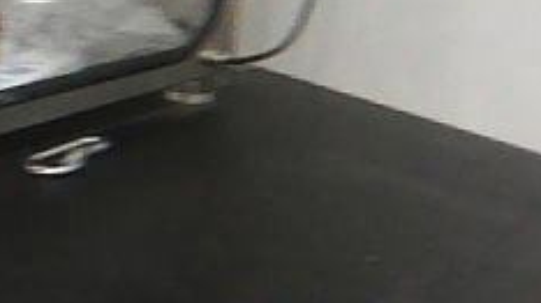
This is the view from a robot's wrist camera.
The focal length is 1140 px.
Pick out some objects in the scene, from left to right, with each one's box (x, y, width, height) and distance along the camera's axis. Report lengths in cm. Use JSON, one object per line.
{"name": "small silver metal object", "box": [23, 134, 88, 42], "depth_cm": 97.2}
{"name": "small silver metal object", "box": [164, 79, 53, 27], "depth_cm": 115.0}

